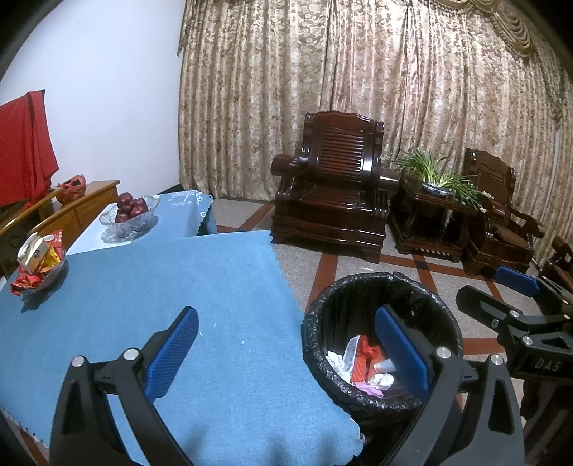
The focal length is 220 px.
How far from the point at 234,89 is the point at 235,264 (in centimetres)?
214.2

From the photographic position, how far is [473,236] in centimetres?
128.6

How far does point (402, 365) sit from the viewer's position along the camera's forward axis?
0.075 metres

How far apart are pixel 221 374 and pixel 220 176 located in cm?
236.4

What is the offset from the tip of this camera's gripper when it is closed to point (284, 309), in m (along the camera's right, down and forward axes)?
(-0.005, 0.105, 0.322)

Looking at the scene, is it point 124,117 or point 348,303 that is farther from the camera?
point 124,117

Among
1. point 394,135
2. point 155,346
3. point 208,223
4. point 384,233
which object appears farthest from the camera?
point 394,135

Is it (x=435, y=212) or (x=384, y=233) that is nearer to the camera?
(x=384, y=233)

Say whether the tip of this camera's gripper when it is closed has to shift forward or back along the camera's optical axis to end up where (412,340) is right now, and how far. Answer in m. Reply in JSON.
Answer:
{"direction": "back", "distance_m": 0.055}

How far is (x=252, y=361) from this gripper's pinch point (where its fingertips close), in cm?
27.5

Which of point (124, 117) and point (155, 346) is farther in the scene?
point (124, 117)

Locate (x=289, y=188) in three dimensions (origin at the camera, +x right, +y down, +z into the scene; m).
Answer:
(0.017, -0.378, 1.467)

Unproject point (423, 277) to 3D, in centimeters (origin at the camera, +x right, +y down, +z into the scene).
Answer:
(94.9, 23.2, 130.0)

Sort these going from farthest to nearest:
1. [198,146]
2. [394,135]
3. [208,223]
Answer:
[198,146], [394,135], [208,223]

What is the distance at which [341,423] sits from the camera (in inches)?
9.51

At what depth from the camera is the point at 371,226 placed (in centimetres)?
136.4

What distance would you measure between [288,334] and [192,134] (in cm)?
256.9

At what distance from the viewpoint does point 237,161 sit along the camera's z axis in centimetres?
224.0

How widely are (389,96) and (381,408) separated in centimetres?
219.9

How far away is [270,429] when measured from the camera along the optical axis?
0.764 feet

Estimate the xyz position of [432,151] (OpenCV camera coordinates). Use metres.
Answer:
(1.368, -0.865, 1.589)

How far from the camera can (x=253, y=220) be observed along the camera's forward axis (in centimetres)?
193.8

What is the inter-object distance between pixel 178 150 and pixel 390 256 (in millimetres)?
2576

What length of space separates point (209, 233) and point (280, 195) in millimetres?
544

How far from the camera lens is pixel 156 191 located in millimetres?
2109

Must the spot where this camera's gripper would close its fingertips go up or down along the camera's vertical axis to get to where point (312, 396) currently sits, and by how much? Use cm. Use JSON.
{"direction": "down", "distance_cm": 20.7}

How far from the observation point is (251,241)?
66.0 cm
